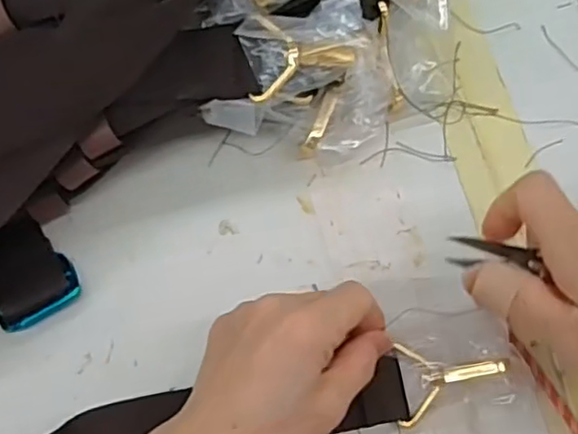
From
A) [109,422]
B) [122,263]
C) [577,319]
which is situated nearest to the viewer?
[577,319]

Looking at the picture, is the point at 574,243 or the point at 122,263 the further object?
the point at 122,263

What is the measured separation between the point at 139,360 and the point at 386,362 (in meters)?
0.13

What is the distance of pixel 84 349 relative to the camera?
0.34 metres

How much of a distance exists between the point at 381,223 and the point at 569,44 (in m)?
0.16

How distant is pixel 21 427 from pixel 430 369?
0.20 metres

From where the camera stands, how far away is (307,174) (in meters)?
0.36

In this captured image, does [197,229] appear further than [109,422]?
Yes

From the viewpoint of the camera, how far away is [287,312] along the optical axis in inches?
10.74

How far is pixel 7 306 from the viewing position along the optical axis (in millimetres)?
341

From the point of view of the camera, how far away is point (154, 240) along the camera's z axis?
0.36 metres

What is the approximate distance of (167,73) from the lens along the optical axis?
1.088 ft

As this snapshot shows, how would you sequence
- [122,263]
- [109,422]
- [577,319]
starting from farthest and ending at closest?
[122,263], [109,422], [577,319]

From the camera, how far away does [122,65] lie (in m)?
0.33

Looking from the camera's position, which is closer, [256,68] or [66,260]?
[256,68]

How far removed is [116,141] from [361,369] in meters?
0.16

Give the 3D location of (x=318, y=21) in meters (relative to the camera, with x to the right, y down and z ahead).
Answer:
(0.015, -0.089, 0.317)

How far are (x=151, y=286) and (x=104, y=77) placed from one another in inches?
4.15

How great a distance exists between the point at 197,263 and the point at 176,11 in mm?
123

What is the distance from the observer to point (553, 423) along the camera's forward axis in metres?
0.30

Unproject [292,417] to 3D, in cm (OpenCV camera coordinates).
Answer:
(0.1, 8.3, 26.3)

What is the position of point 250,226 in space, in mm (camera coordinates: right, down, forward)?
(-20, 6, 357)

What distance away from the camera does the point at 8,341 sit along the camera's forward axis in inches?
13.33
